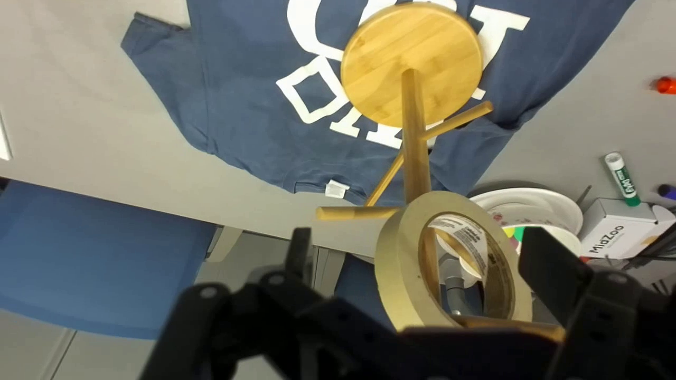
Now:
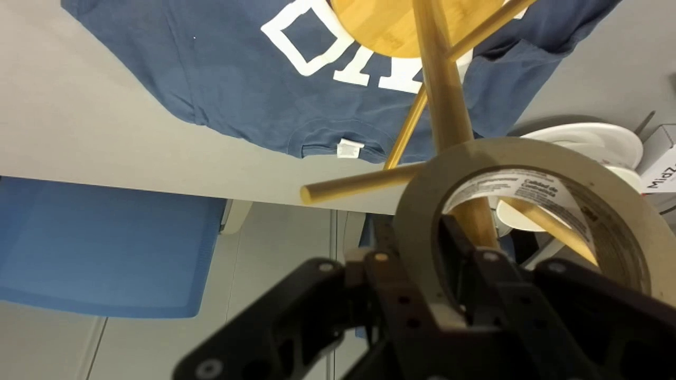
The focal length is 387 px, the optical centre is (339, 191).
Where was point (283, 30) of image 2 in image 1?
[294, 86]
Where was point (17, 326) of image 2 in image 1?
out of view
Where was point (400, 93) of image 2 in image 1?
[384, 146]
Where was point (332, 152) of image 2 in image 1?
[321, 190]
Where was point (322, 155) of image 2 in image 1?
[312, 193]
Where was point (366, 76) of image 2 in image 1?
[357, 129]
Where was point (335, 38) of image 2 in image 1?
[334, 96]
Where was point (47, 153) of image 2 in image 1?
[66, 164]
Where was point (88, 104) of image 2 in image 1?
[116, 125]
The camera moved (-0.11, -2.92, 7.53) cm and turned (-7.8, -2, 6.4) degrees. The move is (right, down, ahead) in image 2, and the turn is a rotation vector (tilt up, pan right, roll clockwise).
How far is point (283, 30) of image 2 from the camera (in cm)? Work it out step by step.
Same point in image 1: (294, 86)
Lens distortion: small
Corrected for the turn = (294, 86) rotated by (7.8, 2, -6.4) degrees = (291, 33)
Shift in x = 291 − 283 = 8 px, too small to triangulate
Depth ≈ 39.9 cm
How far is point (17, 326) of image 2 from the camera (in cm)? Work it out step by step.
Same point in image 1: out of view, so can't triangulate
Depth ≈ 139.3 cm
